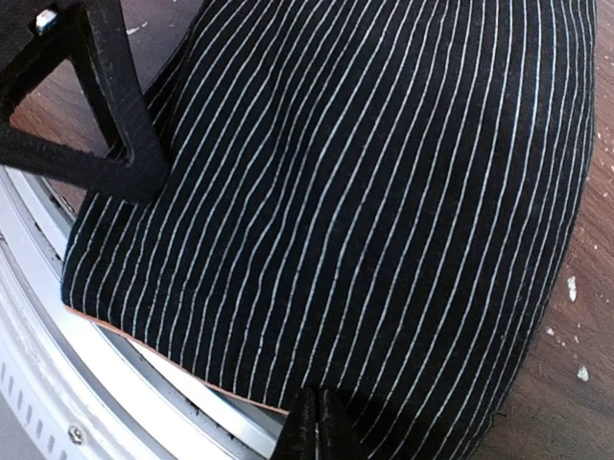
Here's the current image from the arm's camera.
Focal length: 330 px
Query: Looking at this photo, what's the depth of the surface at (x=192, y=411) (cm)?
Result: 10.4
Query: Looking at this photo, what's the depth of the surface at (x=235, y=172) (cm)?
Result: 10.5
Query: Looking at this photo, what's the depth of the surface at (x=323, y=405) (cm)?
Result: 8.0
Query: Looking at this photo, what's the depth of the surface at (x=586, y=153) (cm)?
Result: 8.5
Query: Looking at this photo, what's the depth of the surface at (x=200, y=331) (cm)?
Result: 9.9
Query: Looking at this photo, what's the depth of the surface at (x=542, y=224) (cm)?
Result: 8.6
